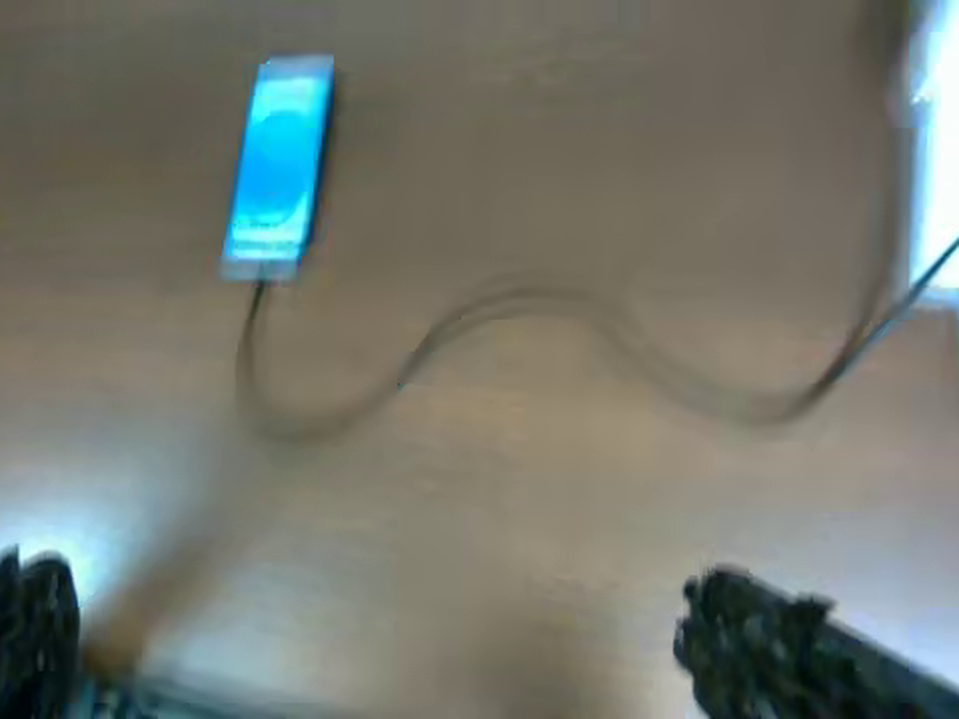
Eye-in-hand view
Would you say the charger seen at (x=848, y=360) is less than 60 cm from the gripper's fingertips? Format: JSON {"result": true}
